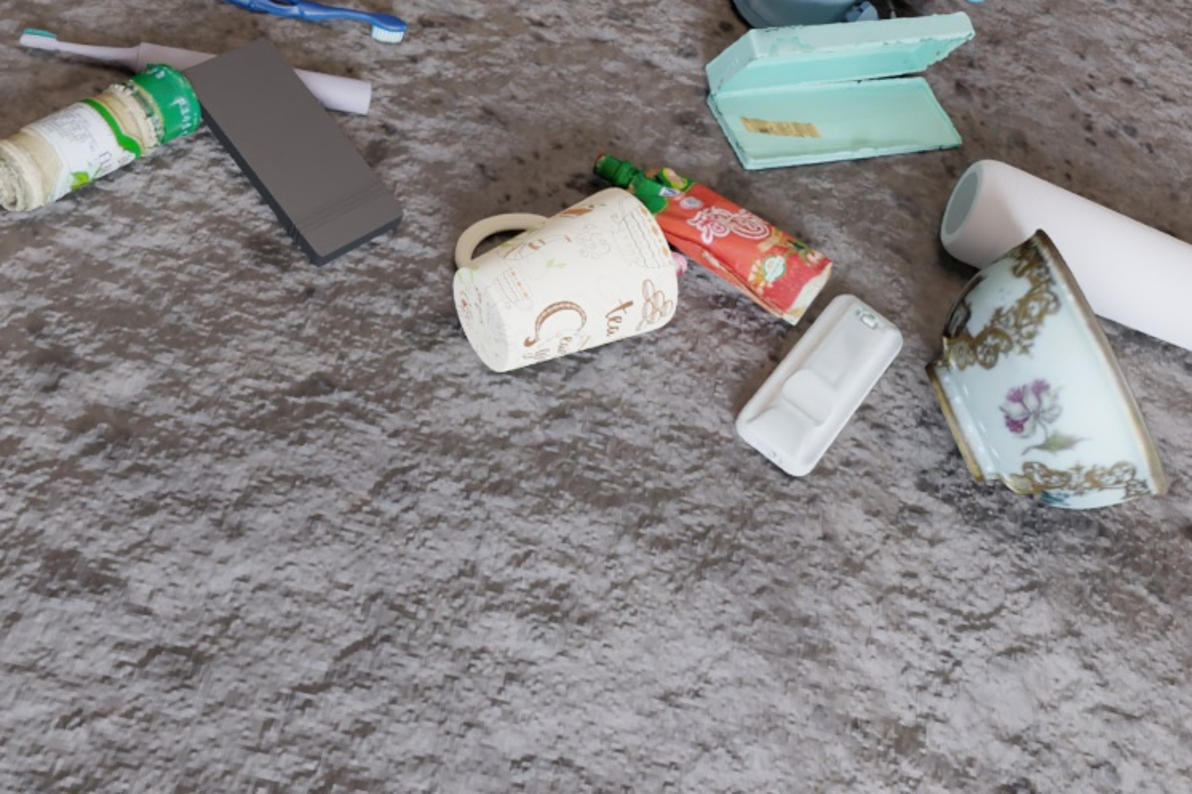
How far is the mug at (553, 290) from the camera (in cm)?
79.4
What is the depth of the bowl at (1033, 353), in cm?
82.1
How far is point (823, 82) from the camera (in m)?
0.949
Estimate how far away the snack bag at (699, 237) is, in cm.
87.3
